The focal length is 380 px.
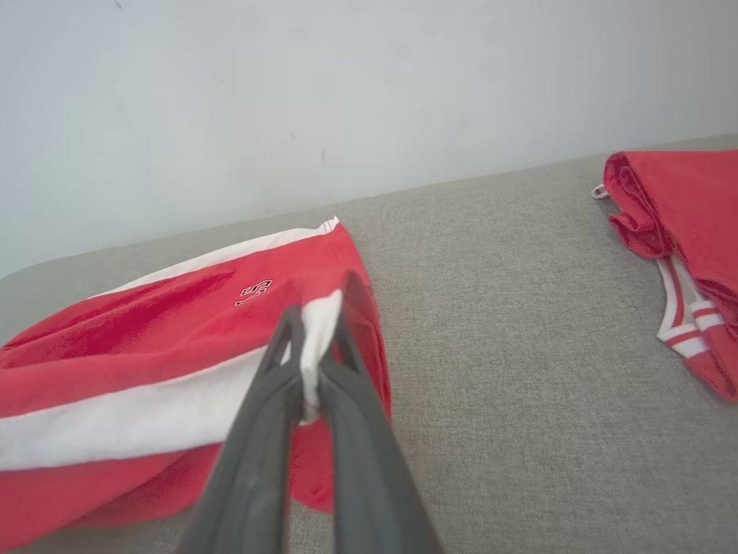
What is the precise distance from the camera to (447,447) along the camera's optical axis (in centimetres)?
18.1

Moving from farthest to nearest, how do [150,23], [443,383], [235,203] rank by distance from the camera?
1. [235,203]
2. [150,23]
3. [443,383]

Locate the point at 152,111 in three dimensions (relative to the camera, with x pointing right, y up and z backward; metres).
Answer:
(-0.308, 0.238, -0.523)

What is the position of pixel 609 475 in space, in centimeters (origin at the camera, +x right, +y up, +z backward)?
(10.1, -8.3, -16.1)

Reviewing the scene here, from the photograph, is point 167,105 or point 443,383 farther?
point 167,105

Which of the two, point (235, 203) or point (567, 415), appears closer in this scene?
point (567, 415)

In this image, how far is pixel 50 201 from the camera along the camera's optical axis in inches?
24.64

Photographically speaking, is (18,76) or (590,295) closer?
(590,295)

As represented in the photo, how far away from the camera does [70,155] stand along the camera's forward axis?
57.1cm

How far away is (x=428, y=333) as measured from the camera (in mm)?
236

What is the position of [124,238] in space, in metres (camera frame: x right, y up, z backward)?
(-0.452, 0.073, -0.662)

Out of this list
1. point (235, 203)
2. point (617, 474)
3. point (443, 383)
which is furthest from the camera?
point (235, 203)

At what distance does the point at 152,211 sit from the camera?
62.3cm

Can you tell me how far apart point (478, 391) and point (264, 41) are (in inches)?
18.58

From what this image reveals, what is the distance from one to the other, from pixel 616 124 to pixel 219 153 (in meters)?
0.52

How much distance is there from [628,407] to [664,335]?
0.05 m

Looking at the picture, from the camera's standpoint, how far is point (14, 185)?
2.005ft

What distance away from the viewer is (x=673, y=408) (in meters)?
0.18

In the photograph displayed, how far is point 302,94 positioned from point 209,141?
0.514 feet

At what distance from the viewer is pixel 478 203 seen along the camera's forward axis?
34.8 centimetres

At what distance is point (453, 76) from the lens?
1.564 ft

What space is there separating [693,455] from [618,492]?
0.04 meters

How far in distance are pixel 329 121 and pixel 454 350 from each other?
399mm
